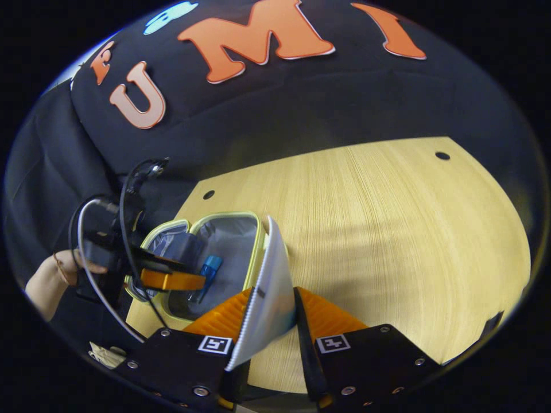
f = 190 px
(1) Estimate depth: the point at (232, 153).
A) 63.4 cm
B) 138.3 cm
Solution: A
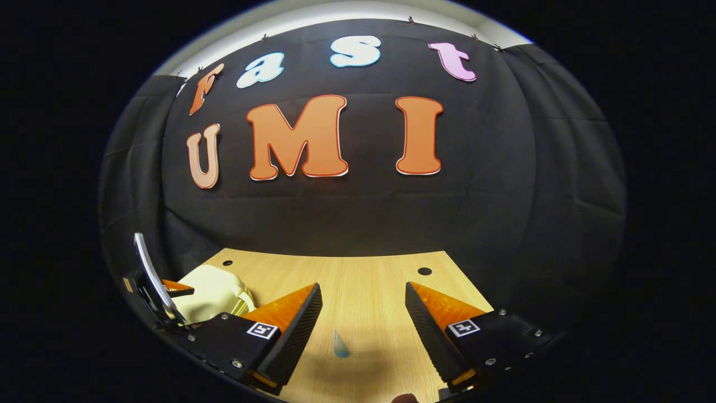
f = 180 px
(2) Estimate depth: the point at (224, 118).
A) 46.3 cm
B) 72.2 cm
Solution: A
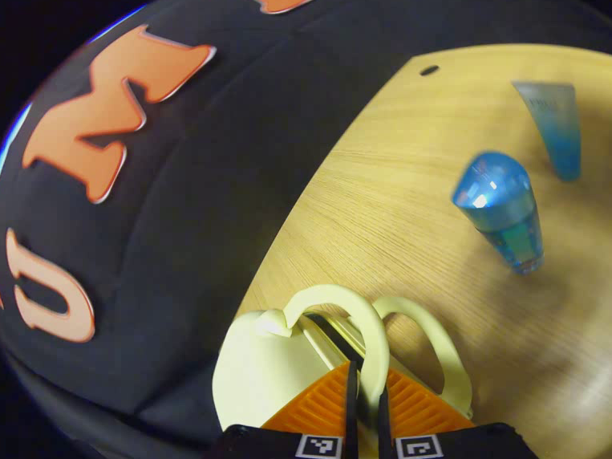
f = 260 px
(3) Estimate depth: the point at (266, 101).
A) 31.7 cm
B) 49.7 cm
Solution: B
